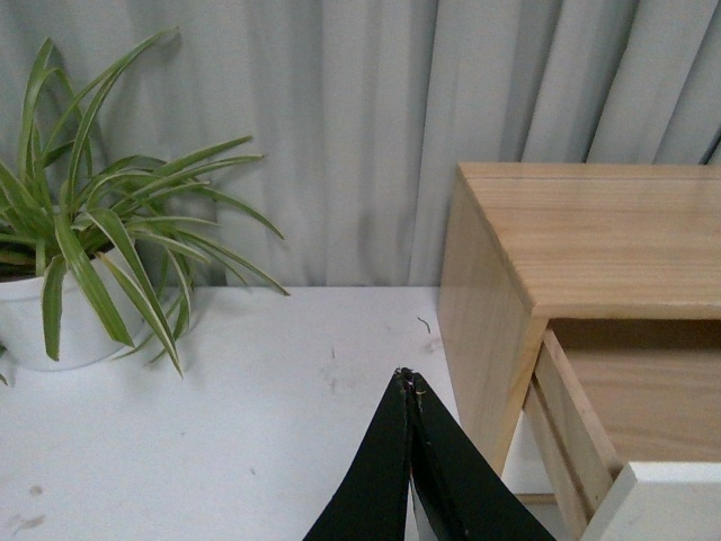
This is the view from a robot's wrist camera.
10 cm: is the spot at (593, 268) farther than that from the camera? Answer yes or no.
Yes
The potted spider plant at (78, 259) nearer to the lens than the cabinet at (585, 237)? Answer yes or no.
No
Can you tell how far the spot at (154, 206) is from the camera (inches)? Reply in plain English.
The estimated depth of the spot at (154, 206) from the camera is 21.0 in.
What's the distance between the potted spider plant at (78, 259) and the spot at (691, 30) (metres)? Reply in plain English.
The vector from the potted spider plant at (78, 259) to the spot at (691, 30) has a length of 0.615 m.
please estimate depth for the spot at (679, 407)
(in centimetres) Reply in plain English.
The spot at (679, 407) sits 30.5 cm from the camera.
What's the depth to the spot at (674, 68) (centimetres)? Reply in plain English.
Looking through the camera, the spot at (674, 68) is about 45.1 cm away.
